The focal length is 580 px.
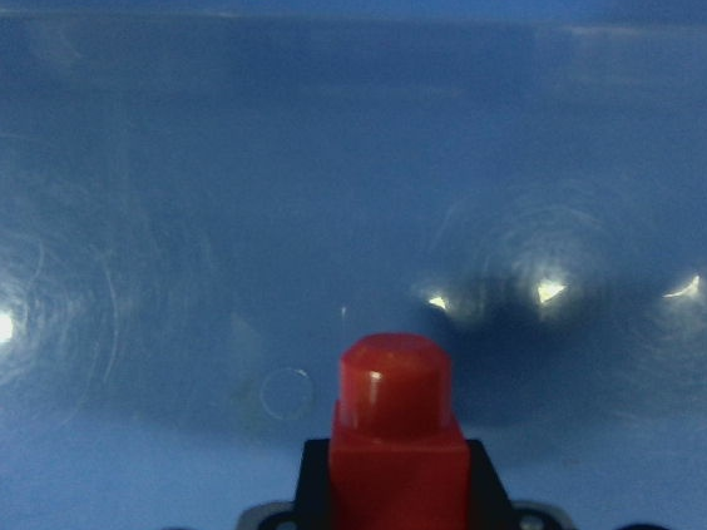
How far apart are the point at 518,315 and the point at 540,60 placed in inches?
2.85

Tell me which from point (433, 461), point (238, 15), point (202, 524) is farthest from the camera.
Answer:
point (202, 524)

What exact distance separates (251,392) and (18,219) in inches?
3.27

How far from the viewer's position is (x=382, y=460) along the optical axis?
0.132 m

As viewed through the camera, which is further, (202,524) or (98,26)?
(202,524)

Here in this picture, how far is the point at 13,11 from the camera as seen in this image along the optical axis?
0.157 m

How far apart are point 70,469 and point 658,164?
0.640 feet

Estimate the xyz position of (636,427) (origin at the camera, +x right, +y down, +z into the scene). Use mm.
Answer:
(86, 49, 176)

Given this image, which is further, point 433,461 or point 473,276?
point 473,276

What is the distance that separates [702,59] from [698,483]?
126 mm

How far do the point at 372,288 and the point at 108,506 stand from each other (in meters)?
0.105

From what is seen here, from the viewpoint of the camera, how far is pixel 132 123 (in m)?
0.161

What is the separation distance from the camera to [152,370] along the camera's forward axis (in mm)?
172

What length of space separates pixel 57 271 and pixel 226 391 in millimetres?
60

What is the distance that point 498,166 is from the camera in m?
0.164

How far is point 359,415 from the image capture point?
0.450ft

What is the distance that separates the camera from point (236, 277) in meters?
0.168

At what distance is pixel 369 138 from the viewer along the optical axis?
6.41 inches

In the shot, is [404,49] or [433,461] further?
[404,49]

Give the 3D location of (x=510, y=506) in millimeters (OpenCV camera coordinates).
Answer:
(33, 51, 122)

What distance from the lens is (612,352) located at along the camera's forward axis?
0.566ft

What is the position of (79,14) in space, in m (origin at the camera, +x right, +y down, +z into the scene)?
(-0.075, -0.068, 0.157)

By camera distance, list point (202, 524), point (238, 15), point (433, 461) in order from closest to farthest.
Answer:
1. point (433, 461)
2. point (238, 15)
3. point (202, 524)
